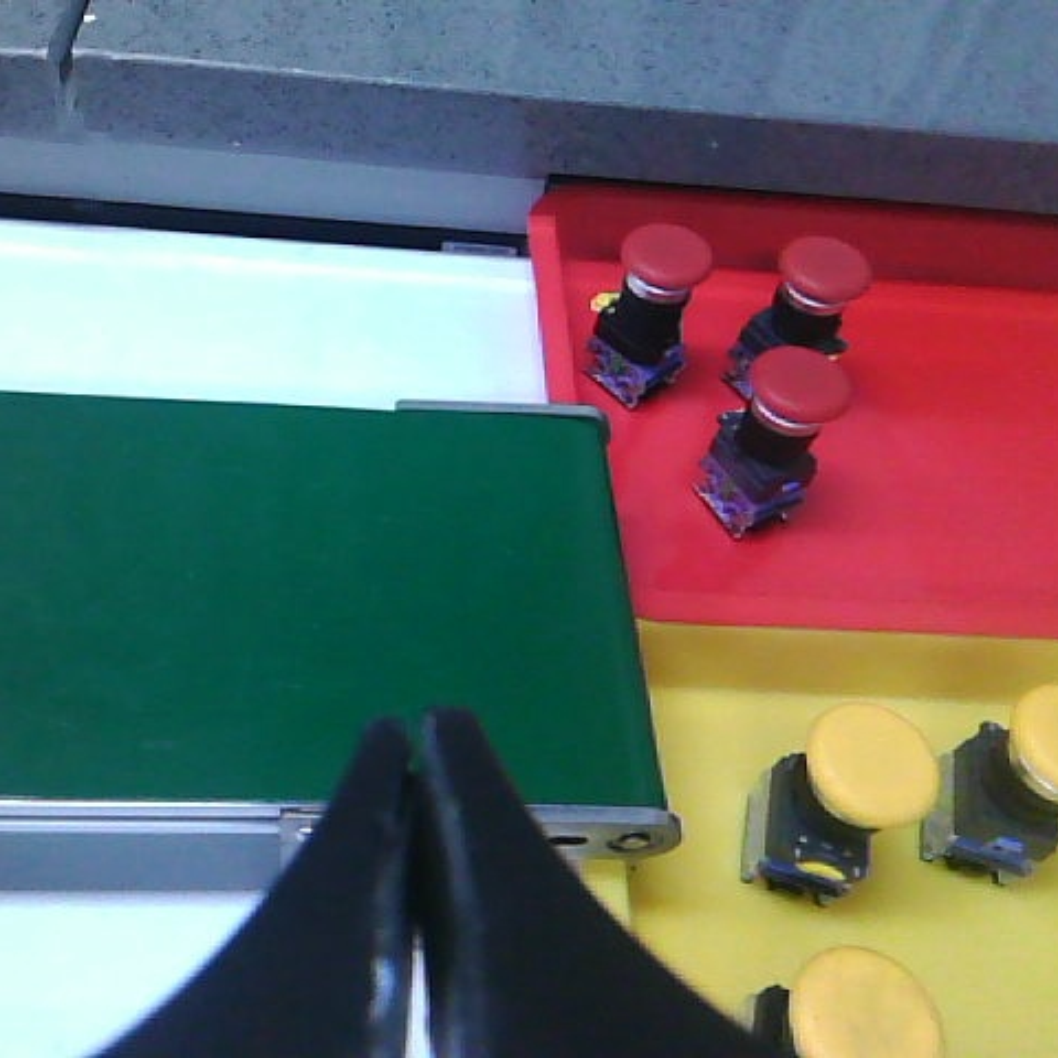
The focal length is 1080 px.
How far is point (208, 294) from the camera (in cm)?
52.2
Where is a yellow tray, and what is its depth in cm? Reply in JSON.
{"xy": [1019, 964], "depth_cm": 35.5}
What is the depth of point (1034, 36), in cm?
55.1
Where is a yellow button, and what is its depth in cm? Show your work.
Location: (871, 765)
Edges: (807, 765), (935, 765)
Size in the image = 935 − 807 = 128 px
Physical size ≈ 3.6 cm
Distance = focal length × physical size ÷ size in the image = 1080 × 3.6 ÷ 128 = 30.4 cm
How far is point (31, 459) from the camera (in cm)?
36.3
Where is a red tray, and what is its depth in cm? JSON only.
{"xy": [964, 508], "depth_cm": 47.3}
